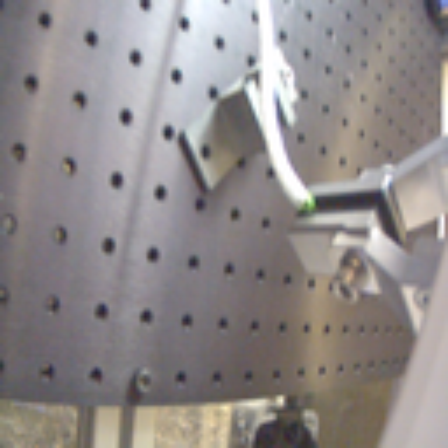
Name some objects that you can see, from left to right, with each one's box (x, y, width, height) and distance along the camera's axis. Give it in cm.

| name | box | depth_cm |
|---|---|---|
| silver screw | [133, 368, 17, 28] | 19.0 |
| metal bracket | [182, 63, 116, 126] | 21.6 |

